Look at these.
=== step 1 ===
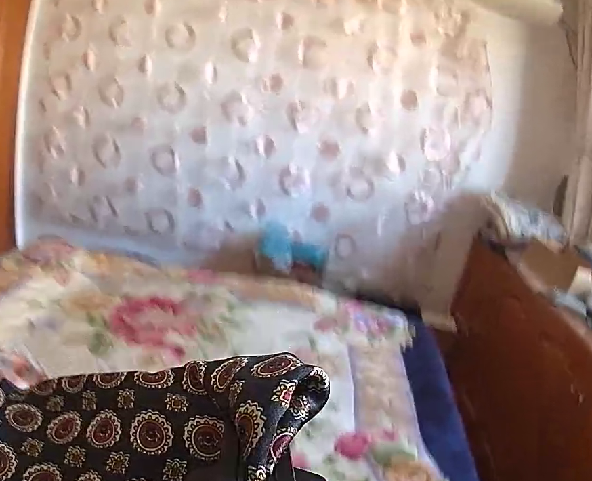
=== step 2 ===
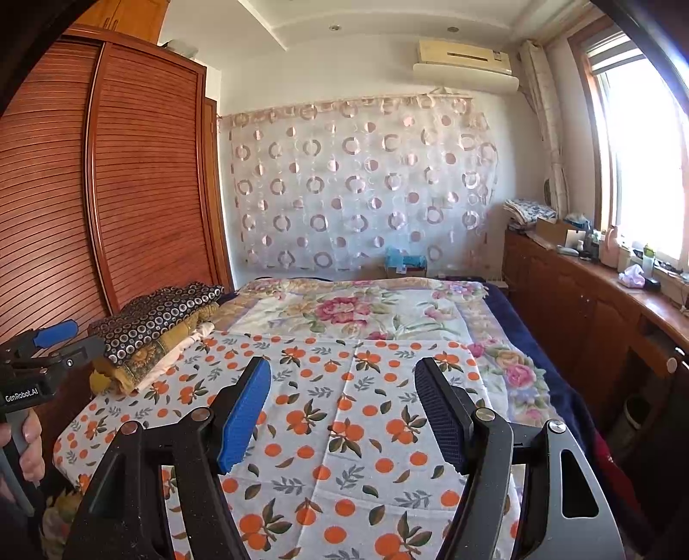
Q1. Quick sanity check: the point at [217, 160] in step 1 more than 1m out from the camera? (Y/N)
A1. Y

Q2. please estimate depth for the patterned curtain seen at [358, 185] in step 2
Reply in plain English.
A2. From where the picture was taken, the patterned curtain seen at [358, 185] in step 2 is about 1.92m away.

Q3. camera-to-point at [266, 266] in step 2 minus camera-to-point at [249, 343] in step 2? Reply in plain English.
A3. The camera's distance to the point at [266, 266] in step 2 is greater than its distance to the point at [249, 343] in step 2 by 1.79m.

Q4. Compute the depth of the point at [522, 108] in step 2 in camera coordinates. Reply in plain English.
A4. The point at [522, 108] in step 2 appears at a camera distance of 1.46m.

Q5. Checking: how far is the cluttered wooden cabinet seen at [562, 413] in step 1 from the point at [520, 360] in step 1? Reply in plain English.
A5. The cluttered wooden cabinet seen at [562, 413] in step 1 and the point at [520, 360] in step 1 are 0.31m apart.

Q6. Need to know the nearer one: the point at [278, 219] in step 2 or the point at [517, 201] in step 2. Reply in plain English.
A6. Comparing how far the point at [278, 219] in step 2 and the point at [517, 201] in step 2 are from the camera, the nearer is the point at [517, 201] in step 2.

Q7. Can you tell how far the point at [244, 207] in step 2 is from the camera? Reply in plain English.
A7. Along the camera's viewing axis, the point at [244, 207] in step 2 is 2.06m out.

